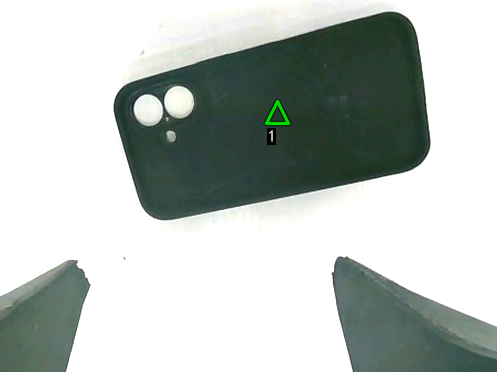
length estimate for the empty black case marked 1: 15 cm
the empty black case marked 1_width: 8 cm
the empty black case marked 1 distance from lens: 22 cm
